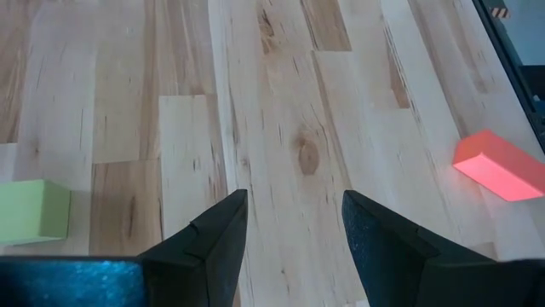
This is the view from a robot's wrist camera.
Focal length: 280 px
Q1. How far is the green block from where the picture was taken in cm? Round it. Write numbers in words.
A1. Fourteen centimetres.

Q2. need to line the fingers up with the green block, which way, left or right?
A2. Left.

